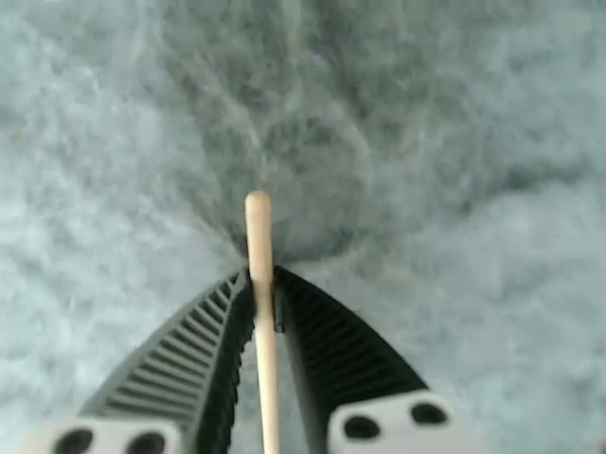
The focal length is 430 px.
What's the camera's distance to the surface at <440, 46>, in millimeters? 94 mm
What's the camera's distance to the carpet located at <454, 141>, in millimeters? 105 mm
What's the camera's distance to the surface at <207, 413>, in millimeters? 79 mm
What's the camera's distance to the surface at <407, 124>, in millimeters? 103 mm
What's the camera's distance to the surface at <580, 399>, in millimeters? 160 mm
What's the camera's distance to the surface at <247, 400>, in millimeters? 165 mm
